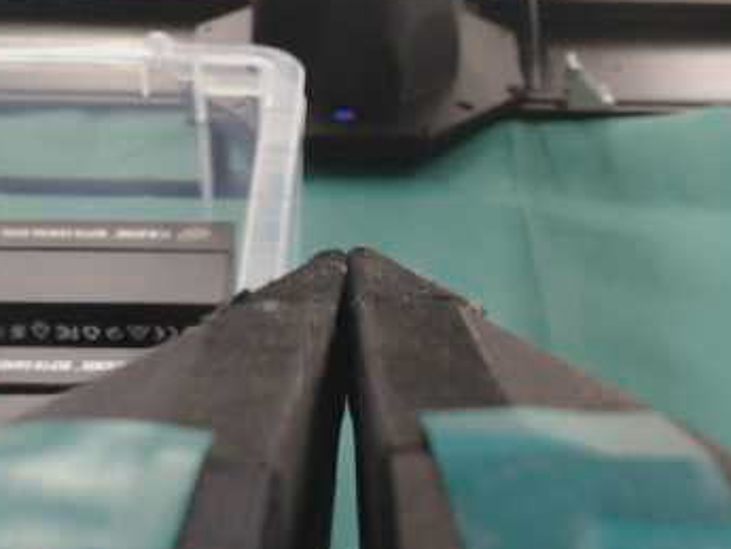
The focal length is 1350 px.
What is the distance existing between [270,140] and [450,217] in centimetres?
19.9

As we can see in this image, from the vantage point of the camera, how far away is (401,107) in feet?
2.229

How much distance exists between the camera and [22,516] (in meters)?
0.062

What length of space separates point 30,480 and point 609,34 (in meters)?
0.753

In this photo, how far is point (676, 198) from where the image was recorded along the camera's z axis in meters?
0.658

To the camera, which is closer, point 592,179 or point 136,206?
point 136,206

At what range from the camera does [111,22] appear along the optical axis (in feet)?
2.588

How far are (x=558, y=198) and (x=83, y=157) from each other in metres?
0.257

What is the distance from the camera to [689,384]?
0.443ft

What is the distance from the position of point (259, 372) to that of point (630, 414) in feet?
0.079

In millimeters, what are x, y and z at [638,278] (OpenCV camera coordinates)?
(30, 0, 150)

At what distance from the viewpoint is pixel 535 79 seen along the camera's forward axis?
724 mm

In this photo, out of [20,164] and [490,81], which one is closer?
[20,164]

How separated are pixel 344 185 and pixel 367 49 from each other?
7.0cm

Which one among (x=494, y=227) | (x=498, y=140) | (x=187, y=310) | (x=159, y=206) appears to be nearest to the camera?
(x=187, y=310)

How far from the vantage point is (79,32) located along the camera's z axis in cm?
77.9

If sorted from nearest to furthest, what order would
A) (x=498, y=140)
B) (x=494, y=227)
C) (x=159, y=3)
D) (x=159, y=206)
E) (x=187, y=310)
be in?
(x=187, y=310) → (x=159, y=206) → (x=494, y=227) → (x=498, y=140) → (x=159, y=3)

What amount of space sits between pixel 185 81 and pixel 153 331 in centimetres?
8.8

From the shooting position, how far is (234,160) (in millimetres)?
486

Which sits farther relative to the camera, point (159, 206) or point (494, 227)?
point (494, 227)

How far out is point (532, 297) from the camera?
587 millimetres

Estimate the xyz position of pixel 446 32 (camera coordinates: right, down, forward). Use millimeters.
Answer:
(41, -124, 688)

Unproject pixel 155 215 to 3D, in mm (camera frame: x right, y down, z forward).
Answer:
(-79, -22, 505)
